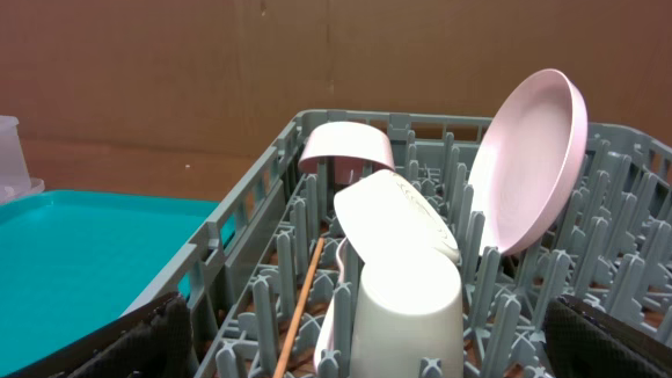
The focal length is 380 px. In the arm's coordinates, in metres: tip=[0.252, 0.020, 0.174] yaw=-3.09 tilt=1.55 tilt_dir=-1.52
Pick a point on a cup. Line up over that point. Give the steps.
Cup: at (408, 327)
Going straight down, the gripper lands: below the image
Offset right in the image ~ 0.025 m
Offset up in the image ~ 0.071 m
Image right, in the arm's axes = (cos(yaw), sin(yaw)) = (cos(-3.09), sin(-3.09)) = (-0.999, -0.052)
Image up, in the arm's axes = (-sin(yaw), cos(yaw)) = (0.052, -0.999)
Move = offset right * image right + offset up * image up = 0.025 * (-0.999, -0.052) + 0.071 * (0.052, -0.999) = (-0.021, -0.072) m
Target = tip + move = (0.252, 0.020) + (-0.021, -0.072) = (0.231, -0.052) m
Length of the move = sqrt((-0.021)**2 + (-0.072)**2) = 0.075 m
Lined up before the move (within 0.02 m)? 0.075 >= 0.02, so no
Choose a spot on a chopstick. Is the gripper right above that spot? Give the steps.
Chopstick: at (282, 366)
Going straight down, the gripper lands: below the image
Offset right in the image ~ -0.054 m
Offset up in the image ~ 0.105 m
Image right, in the arm's axes = (cos(yaw), sin(yaw)) = (cos(-3.09), sin(-3.09)) = (-0.999, -0.052)
Image up, in the arm's axes = (-sin(yaw), cos(yaw)) = (0.052, -0.999)
Move = offset right * image right + offset up * image up = -0.054 * (-0.999, -0.052) + 0.105 * (0.052, -0.999) = (0.059, -0.102) m
Target = tip + move = (0.252, 0.020) + (0.059, -0.102) = (0.311, -0.082) m
Length of the move = sqrt(0.059**2 + (-0.102)**2) = 0.118 m
Lined up (within 0.02 m)? 0.118 >= 0.02, so no
